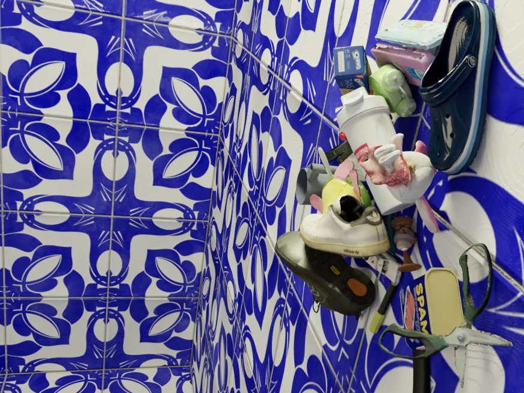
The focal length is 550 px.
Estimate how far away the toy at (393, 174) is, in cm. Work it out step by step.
Opposite edges: (355, 154), (437, 222)
True size across the view ≈ 16.3 cm
Apparent size = √((437 - 355)² + (222 - 154)²) = 107 px
Distance from the camera = focal length · true size / apparent size = 550 · 16.3 / 107 = 83.8 cm
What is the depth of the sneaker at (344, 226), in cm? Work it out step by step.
Opposite edges: (299, 231), (387, 231)
True size across the view ≈ 16.4 cm
Apparent size = 387 - 299 = 88 px
Distance from the camera = focal length · true size / apparent size = 550 · 16.4 / 88 = 102.5 cm
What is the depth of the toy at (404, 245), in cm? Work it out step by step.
Opposite edges: (401, 215), (409, 272)
True size across the view ≈ 9.9 cm
Apparent size = √((409 - 401)² + (272 - 215)²) = 58 px
Distance from the camera = focal length · true size / apparent size = 550 · 9.9 / 58 = 93.9 cm
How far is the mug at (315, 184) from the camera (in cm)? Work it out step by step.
Opposite edges: (310, 164), (310, 203)
True size across the view ≈ 8.8 cm
Apparent size = 203 - 164 = 39 px
Distance from the camera = focal length · true size / apparent size = 550 · 8.8 / 39 = 124.1 cm
